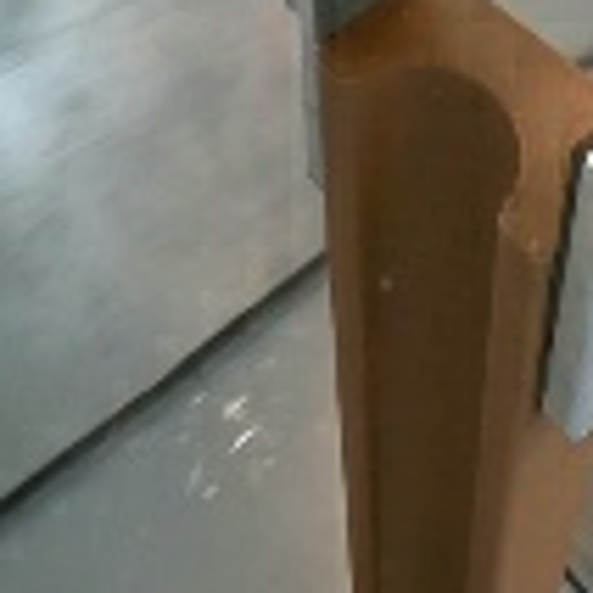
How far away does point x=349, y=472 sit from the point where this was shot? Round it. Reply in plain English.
In camera coordinates, point x=349, y=472 has a depth of 20 centimetres.
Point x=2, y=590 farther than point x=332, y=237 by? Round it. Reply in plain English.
Subtracting the depth of point x=332, y=237 from that of point x=2, y=590 gives 22 centimetres.
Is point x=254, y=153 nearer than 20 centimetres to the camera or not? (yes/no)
no
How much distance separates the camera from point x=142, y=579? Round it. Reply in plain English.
The depth of point x=142, y=579 is 38 centimetres.
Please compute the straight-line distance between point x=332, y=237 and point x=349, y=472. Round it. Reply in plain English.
Point x=332, y=237 and point x=349, y=472 are 5 centimetres apart.
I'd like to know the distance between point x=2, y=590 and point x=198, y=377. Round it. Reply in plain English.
Point x=2, y=590 and point x=198, y=377 sit about 11 centimetres from each other.
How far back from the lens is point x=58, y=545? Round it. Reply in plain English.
The range from the camera to point x=58, y=545 is 39 centimetres.
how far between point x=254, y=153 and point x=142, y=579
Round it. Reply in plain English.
Taking depth into account, point x=254, y=153 and point x=142, y=579 are 16 centimetres apart.
